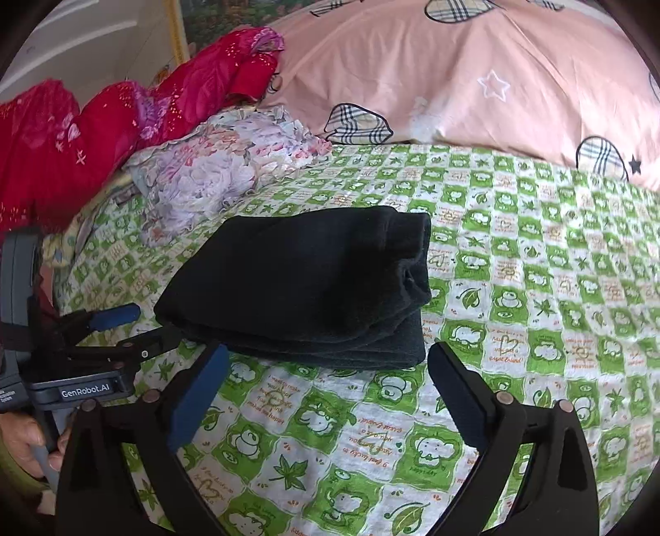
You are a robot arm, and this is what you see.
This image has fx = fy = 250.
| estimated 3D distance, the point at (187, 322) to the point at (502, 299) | 28.5 centimetres |
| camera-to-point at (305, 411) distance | 16.3 centimetres |
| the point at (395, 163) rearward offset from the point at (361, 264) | 24.2 centimetres |
